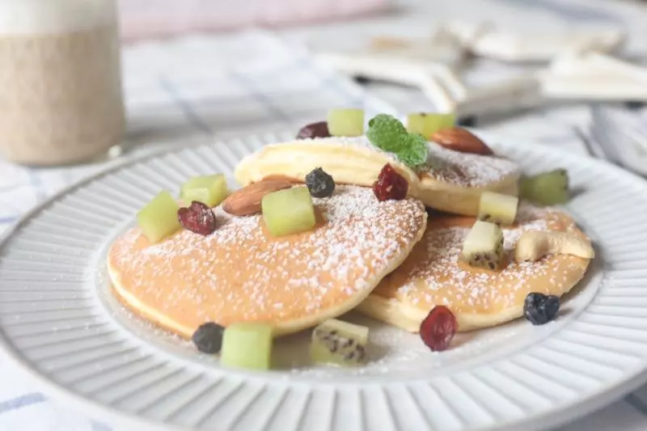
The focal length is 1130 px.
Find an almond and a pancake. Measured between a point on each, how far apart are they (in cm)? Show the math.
Almond: at (251, 196), depth: about 36.7 cm
Pancake: at (268, 266), depth: about 33.9 cm
Offset across the image: about 2.2 cm
Depth offset = 36.7 - 33.9 = 2.8 cm
Straight-line distance = sqrt(offset across the image^2 + depth offset^2) = sqrt(2.2^2 + 2.8^2) = 3.6 cm
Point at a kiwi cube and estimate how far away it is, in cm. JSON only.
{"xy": [339, 344], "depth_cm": 31.7}
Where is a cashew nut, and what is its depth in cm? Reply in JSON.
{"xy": [551, 246], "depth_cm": 36.1}
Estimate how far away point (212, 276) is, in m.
0.339
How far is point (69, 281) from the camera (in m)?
0.359
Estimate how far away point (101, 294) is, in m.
0.351
